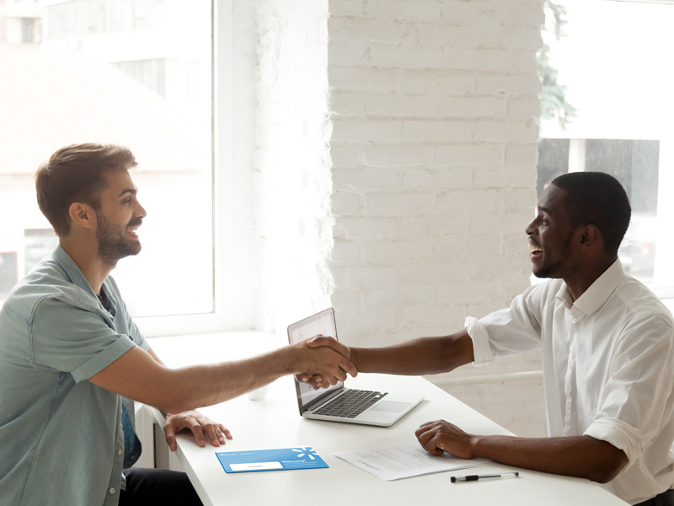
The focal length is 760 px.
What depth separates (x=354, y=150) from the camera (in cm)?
246

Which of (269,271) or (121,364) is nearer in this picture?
(121,364)

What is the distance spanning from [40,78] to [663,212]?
2.67 metres

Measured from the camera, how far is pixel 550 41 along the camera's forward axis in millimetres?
3207

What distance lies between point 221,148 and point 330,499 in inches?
69.1

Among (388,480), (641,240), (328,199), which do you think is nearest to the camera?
(388,480)

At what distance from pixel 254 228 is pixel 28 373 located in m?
1.44

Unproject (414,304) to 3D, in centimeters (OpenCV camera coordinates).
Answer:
(26, 18, 260)

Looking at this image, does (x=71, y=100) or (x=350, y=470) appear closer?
(x=350, y=470)

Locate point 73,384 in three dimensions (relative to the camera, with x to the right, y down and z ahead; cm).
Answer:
(-57, 29, 166)

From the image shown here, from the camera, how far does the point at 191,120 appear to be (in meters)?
2.89

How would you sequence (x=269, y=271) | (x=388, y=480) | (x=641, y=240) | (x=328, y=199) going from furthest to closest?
(x=641, y=240) → (x=269, y=271) → (x=328, y=199) → (x=388, y=480)

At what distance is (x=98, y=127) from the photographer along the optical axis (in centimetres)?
275

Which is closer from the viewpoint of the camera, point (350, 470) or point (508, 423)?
point (350, 470)

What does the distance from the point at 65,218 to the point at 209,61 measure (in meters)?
1.28

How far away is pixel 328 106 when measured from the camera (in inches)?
94.8

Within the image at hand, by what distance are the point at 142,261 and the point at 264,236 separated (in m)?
0.47

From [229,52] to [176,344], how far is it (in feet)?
3.63

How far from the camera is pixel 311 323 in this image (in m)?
2.06

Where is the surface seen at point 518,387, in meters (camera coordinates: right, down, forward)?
(0.66, 0.49, 2.79)

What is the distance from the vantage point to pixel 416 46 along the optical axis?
8.18ft

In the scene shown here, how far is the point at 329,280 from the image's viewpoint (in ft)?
8.22

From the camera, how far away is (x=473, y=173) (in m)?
2.62
